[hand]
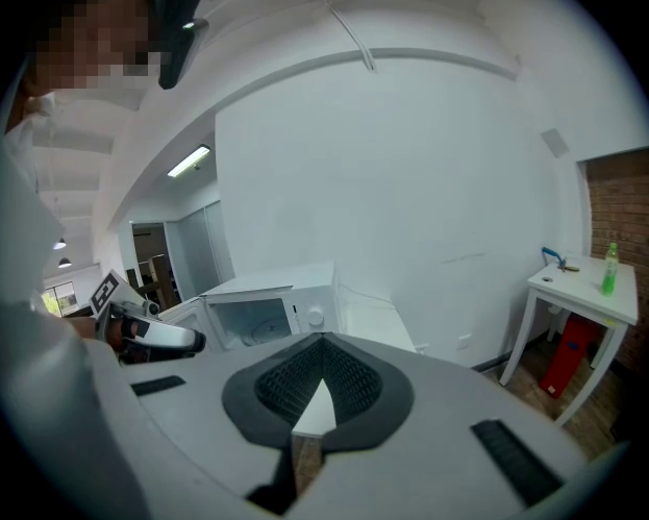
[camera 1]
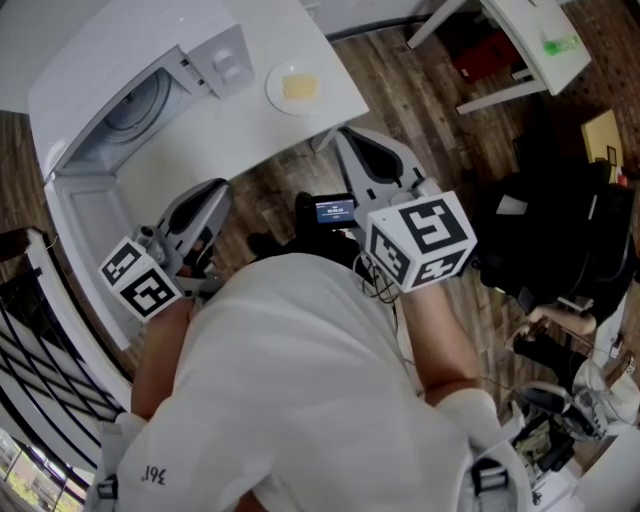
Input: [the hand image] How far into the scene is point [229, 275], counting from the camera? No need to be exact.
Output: 3462 mm.
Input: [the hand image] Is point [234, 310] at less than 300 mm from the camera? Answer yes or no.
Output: No.
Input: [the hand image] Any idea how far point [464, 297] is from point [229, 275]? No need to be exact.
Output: 4102 mm.
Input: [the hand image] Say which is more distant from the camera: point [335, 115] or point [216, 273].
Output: Point [216, 273].
